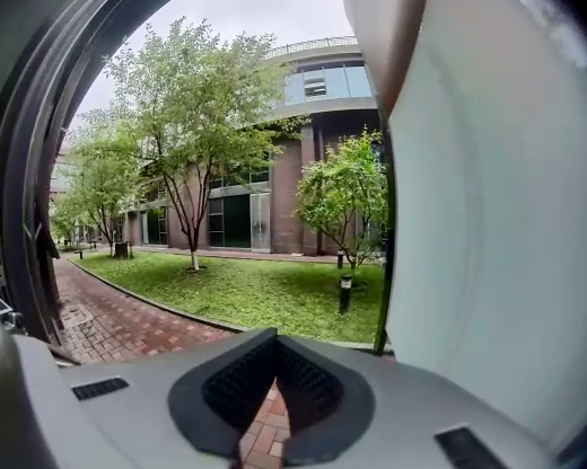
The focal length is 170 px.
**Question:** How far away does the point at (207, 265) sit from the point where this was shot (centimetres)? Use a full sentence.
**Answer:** The estimated depth of the point at (207, 265) from the camera is 447.5 cm.

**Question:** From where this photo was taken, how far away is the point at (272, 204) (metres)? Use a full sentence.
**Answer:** Measured from the camera, the point at (272, 204) is 6.679 m away.

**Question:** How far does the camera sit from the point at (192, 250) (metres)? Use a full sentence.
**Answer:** The point at (192, 250) sits 3.932 m from the camera.

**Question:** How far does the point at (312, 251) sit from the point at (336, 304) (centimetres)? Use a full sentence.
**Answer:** The straight-line distance between the point at (336, 304) and the point at (312, 251) is 389.5 cm.

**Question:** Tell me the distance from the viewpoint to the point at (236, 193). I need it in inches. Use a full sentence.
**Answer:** The point at (236, 193) is at a depth of 280.8 in.

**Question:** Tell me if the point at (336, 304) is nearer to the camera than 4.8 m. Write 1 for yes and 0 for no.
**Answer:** 1

